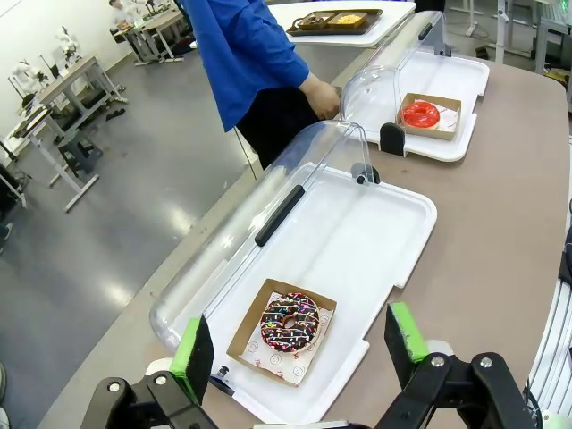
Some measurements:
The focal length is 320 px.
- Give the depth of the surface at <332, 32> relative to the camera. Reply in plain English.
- From the viewpoint of this photo, the surface at <332, 32> is 1.168 meters away.
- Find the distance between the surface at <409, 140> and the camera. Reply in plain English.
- Along the camera's viewing axis, the surface at <409, 140> is 0.656 meters out.
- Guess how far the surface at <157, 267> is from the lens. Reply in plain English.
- The distance from the camera to the surface at <157, 267> is 1.900 meters.
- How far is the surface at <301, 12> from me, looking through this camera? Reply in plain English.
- The range from the camera to the surface at <301, 12> is 1.444 meters.
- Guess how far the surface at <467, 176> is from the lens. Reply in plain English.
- By my estimate, the surface at <467, 176> is 0.572 meters from the camera.
